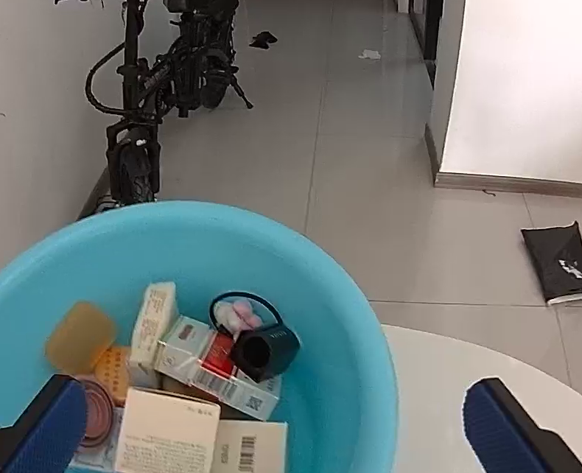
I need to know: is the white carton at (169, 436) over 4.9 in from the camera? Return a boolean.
True
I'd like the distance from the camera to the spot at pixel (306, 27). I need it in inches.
102.2 in.
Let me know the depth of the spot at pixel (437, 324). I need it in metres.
1.180 m.
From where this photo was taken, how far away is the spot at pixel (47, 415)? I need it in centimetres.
8.3 cm.
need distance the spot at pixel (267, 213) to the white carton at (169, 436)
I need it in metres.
1.288 m.
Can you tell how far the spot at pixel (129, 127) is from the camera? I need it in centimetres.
123.2 cm.
